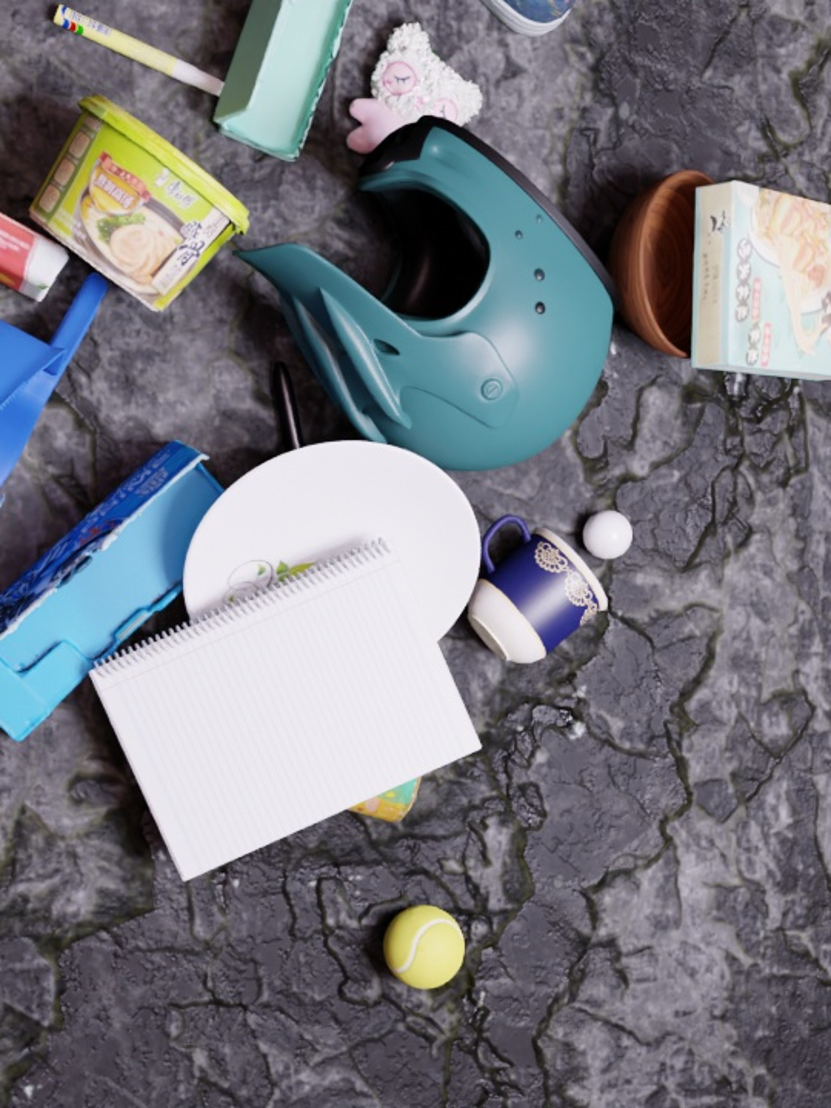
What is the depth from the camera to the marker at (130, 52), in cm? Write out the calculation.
Edge pixels: (52, 12), (221, 89)
Actual span across the line of sight ≈ 13.9 cm
Span in pixels = √((221 - 52)² + (89 - 12)²) = 186 px
Focal length ≈ 1410 px
Depth = focal length × actual span / span in pixels = 1410 × 13.9 / 186 = 105.4 cm
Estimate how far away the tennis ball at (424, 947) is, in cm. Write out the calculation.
Edge pixels: (424, 904), (424, 989)
Actual span across the line of sight ≈ 6.9 cm
Span in pixels = 989 - 904 = 85 px
Depth = focal length × actual span / span in pixels = 1410 × 6.9 / 85 = 114.5 cm
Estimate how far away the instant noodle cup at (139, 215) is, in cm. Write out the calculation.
Edge pixels: (79, 102), (247, 229)
Actual span across the line of sight ≈ 15.0 cm
Span in pixels = √((247 - 79)² + (229 - 102)²) = 211 px
Depth = focal length × actual span / span in pixels = 1410 × 15.0 / 211 = 100.2 cm
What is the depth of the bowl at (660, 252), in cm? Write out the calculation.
Edge pixels: (683, 170), (660, 352)
Actual span across the line of sight ≈ 14.9 cm
Span in pixels = √((683 - 660)² + (352 - 170)²) = 183 px
Depth = focal length × actual span / span in pixels = 1410 × 14.9 / 183 = 114.8 cm
